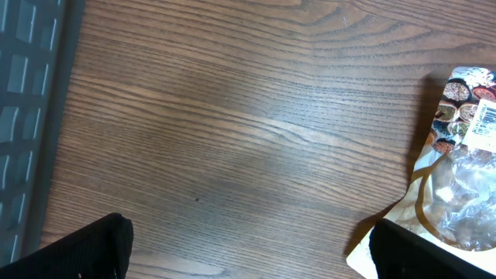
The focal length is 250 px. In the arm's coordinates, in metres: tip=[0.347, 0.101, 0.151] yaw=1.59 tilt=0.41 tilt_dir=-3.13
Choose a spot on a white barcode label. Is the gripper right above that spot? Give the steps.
White barcode label: pixel (479, 139)
Going straight down, the gripper lands at: (247, 167)
Error right in the image ~ 0.190 m
Error up in the image ~ 0.031 m
Image right, in the arm's axes = (cos(yaw), sin(yaw)) = (cos(1.59), sin(1.59)) = (-0.019, 1.000)
Image up, in the arm's axes = (-sin(yaw), cos(yaw)) = (-1.000, -0.019)
Move = error right * image right + error up * image up = 0.190 * (-0.019, 1.000) + 0.031 * (-1.000, -0.019) = (-0.035, 0.189) m
Goal = tip + move = (0.347, 0.101) + (-0.035, 0.189) = (0.312, 0.290) m
Distance to move = sqrt((-0.035)**2 + 0.189**2) = 0.192 m
Lined up (within 0.02 m)? 0.192 >= 0.02, so no
